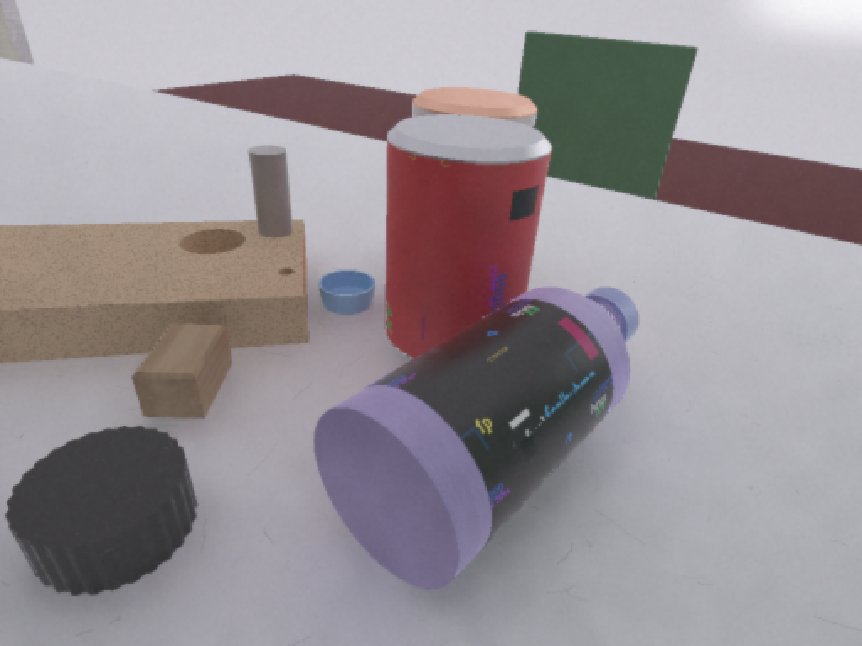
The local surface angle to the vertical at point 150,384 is 3 degrees.
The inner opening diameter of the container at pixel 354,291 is 3.0 cm.
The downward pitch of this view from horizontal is 32 degrees.
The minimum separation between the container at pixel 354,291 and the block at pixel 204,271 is 0.7 cm.
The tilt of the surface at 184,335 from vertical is 90 degrees.
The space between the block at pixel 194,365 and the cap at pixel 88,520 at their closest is 2.8 cm.
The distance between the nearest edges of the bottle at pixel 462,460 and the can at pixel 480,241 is 0.7 cm.
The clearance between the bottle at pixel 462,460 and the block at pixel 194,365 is 7.2 cm.
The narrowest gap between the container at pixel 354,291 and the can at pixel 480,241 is 1.5 cm.
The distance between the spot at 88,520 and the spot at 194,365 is 7.6 cm.
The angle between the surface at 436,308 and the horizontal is 90 degrees.
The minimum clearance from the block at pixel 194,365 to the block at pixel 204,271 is 1.1 cm.
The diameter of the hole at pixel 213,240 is 3.7 cm.
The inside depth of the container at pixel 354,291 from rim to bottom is 1.0 cm.
